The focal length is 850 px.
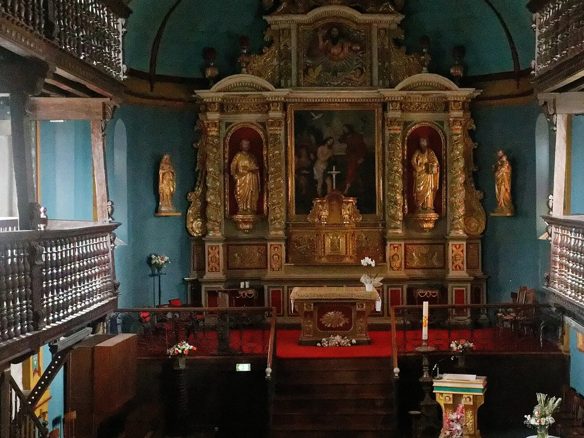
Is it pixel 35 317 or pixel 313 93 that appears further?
pixel 313 93

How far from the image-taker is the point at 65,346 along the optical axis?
9.89 meters

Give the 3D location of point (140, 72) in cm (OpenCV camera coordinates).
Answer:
(-290, -282, 1661)

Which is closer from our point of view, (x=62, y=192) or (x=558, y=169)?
(x=558, y=169)

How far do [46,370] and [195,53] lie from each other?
9060 mm

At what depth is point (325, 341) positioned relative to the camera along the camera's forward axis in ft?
48.3

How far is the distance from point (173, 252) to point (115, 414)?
469 centimetres

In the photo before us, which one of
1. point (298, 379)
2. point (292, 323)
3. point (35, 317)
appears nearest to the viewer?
point (35, 317)

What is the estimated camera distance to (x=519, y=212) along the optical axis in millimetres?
16602

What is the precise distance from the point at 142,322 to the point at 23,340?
24.6 ft

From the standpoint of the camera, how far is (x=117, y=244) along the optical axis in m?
14.2

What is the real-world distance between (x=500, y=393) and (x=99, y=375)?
624cm

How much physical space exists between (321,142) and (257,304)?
3477mm

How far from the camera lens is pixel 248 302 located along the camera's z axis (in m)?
17.1

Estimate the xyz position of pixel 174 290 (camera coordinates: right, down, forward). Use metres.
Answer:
(-2.37, 1.45, 17.38)

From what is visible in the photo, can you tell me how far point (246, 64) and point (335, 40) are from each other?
1856mm

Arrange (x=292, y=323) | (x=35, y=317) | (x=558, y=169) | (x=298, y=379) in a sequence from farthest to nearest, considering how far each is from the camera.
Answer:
1. (x=292, y=323)
2. (x=298, y=379)
3. (x=558, y=169)
4. (x=35, y=317)

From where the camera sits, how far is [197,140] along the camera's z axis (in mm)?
17564

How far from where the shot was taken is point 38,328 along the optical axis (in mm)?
8134

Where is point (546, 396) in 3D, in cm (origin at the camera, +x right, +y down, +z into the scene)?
(398, 277, 1317)

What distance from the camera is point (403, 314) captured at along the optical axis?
575 inches

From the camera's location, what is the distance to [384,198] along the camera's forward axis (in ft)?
55.9

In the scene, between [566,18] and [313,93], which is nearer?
[566,18]
